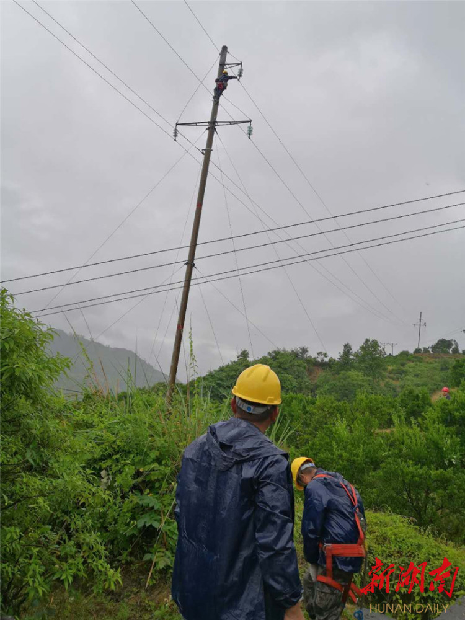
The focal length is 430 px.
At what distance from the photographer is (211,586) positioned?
203cm

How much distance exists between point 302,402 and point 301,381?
11136 millimetres

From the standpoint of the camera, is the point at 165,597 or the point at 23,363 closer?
the point at 23,363

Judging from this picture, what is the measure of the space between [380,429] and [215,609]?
1464 cm

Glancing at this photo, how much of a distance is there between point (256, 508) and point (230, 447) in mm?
292

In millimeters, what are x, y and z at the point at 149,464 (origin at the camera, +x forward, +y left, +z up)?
(4699, 905, -1684)

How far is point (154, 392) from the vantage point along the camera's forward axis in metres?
6.63

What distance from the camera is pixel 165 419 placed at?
5426 millimetres

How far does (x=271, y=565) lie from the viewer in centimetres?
188

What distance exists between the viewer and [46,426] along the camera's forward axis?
2.66 meters

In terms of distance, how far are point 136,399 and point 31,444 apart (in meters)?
3.01

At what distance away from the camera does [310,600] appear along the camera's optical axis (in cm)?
377

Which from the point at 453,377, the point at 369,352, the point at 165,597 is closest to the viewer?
the point at 165,597

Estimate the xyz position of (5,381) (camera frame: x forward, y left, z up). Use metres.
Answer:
(2.36, 1.24, -0.39)

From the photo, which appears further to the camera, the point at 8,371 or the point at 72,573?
the point at 72,573

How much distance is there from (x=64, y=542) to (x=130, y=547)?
105 cm

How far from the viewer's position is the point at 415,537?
5.32m

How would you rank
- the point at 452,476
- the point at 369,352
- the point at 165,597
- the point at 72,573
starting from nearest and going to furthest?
the point at 72,573
the point at 165,597
the point at 452,476
the point at 369,352

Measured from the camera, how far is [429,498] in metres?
6.74

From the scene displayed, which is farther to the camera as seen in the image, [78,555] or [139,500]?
[139,500]

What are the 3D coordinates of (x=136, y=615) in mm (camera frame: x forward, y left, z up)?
(3760, 843, -2675)

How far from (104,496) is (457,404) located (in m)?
7.47

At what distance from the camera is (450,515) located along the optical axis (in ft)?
21.5
